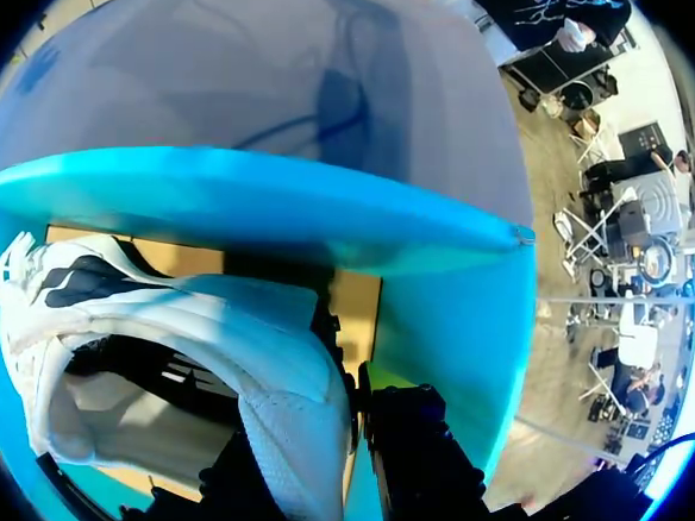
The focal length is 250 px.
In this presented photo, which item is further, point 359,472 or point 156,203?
point 359,472

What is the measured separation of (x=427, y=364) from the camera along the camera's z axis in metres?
0.125

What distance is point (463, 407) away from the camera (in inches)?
3.53

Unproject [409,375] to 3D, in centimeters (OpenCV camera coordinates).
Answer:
(3.8, 7.0, 13.9)

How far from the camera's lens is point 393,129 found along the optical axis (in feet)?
0.755

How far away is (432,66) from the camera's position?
0.265 m

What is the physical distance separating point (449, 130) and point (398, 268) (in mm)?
208

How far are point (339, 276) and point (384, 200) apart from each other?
136mm

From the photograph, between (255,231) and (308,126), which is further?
(308,126)

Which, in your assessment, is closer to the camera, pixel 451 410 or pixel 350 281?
pixel 451 410

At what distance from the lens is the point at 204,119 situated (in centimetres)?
17.9

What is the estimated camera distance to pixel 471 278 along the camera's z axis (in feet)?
0.342

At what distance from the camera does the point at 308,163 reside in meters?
0.057

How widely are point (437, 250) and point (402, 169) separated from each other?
15.6 cm

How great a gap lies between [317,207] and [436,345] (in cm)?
9.7

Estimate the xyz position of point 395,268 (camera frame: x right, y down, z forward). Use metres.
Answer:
(0.030, 0.005, 0.155)

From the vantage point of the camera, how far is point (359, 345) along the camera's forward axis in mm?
195
